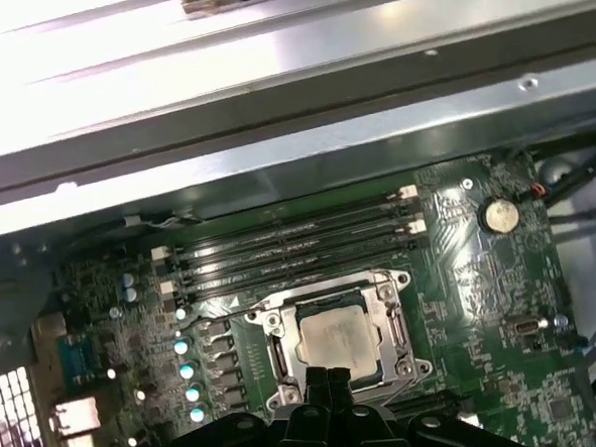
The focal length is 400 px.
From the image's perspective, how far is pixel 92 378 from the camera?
0.24m

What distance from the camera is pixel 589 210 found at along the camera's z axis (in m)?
0.26

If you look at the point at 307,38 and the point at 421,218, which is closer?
the point at 421,218

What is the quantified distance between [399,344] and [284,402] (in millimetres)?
77

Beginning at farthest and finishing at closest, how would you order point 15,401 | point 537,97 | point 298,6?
point 298,6, point 15,401, point 537,97

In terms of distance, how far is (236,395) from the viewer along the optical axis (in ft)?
0.77

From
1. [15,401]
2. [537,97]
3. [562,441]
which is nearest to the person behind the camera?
[537,97]

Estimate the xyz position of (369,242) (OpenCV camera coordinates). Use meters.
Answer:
(0.043, 0.012, 0.242)

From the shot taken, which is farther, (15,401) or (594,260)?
(594,260)

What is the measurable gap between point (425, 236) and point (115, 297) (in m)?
0.19

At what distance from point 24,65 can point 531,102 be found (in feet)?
1.03

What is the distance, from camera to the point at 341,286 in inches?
9.45

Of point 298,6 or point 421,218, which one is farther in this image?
point 298,6

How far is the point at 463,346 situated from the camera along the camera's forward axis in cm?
23.9

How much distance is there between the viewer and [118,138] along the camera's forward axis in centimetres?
9.7

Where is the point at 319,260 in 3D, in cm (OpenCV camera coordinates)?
(1.3, 2.3, 24.2)

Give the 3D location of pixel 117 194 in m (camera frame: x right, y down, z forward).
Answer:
(-0.044, -0.007, 0.098)

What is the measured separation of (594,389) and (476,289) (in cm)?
9.6

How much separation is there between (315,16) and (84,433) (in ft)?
0.97

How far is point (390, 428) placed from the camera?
0.354ft

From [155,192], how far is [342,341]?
0.548ft

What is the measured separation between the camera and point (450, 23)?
0.912 feet

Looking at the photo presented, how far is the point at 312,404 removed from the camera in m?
0.13
